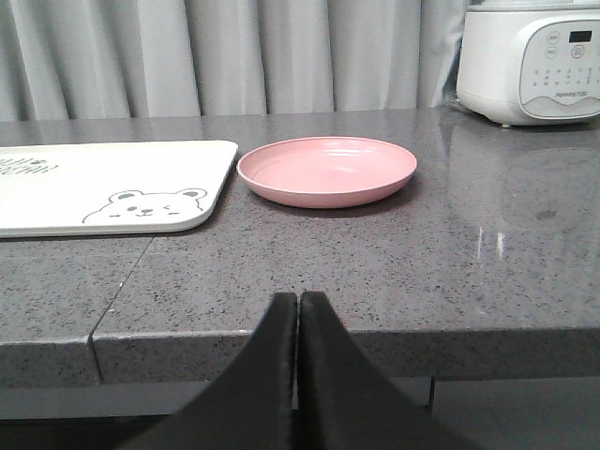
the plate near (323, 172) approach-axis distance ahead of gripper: 42.6 centimeters
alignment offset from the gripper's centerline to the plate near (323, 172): Right: 3.4 centimeters, down: 8.4 centimeters
